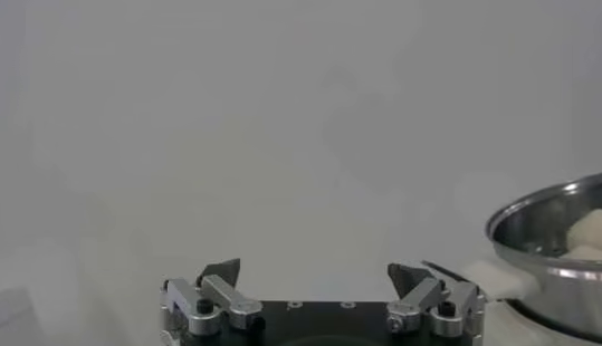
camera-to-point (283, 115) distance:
68.9 centimetres.
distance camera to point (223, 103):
69.5 centimetres.
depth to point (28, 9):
71.0 centimetres.
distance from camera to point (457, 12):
66.3 centimetres.
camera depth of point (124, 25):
70.2 centimetres.
